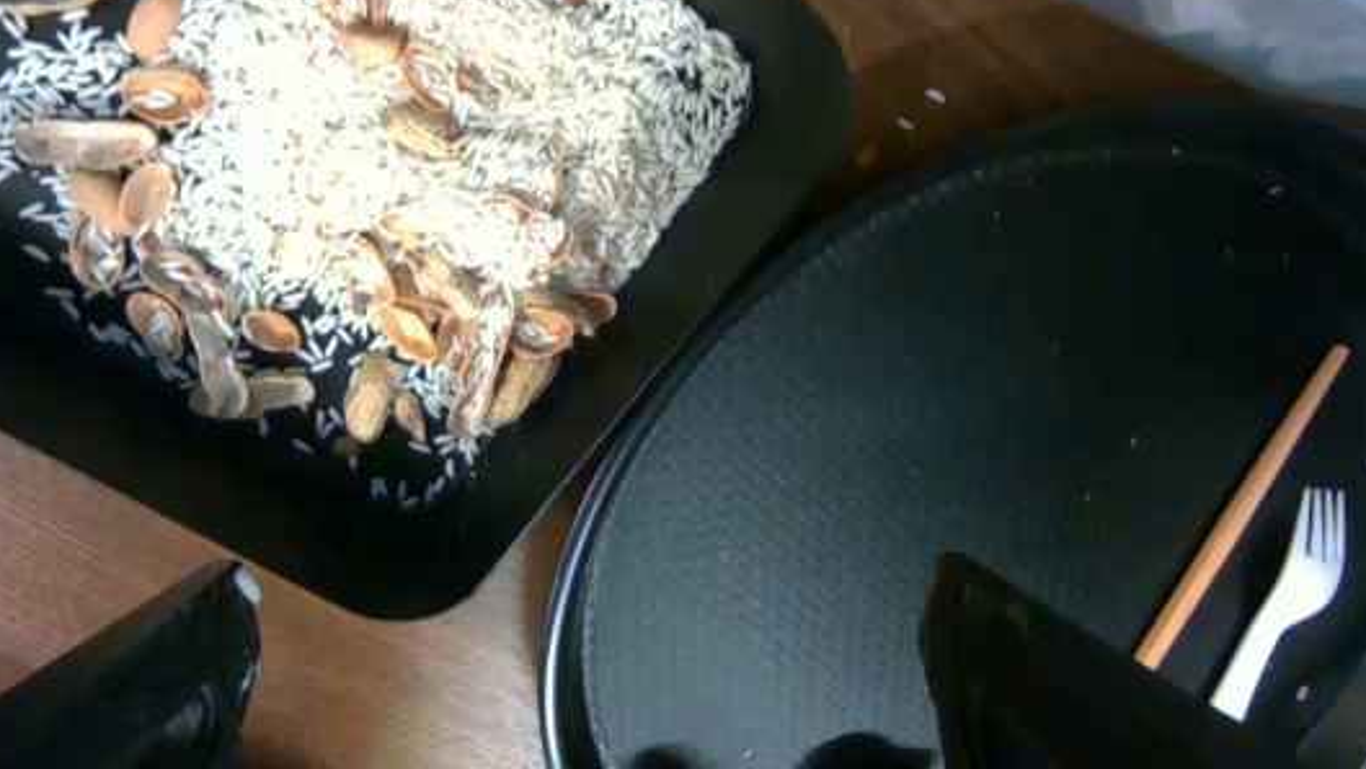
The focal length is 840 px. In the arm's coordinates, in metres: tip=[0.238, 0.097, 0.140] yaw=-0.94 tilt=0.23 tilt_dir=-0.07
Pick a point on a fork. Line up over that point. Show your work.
Fork: at (1302, 592)
Going straight down, the gripper lands at: (514, 292)
Offset right in the image ~ 0.307 m
Offset up in the image ~ -0.135 m
Image right, in the arm's axes = (cos(yaw), sin(yaw)) = (cos(-0.94), sin(-0.94)) = (0.590, -0.808)
Image up, in the arm's axes = (-sin(yaw), cos(yaw)) = (0.808, 0.590)
Move = offset right * image right + offset up * image up = 0.307 * (0.590, -0.808) + (-0.135) * (0.808, 0.590) = (0.072, -0.328) m
Target = tip + move = (0.238, 0.097) + (0.072, -0.328) = (0.310, -0.231) m
Distance to move = sqrt(0.072**2 + (-0.328)**2) = 0.336 m
Lined up before moving (within 0.02 m)? 0.336 >= 0.02, so no
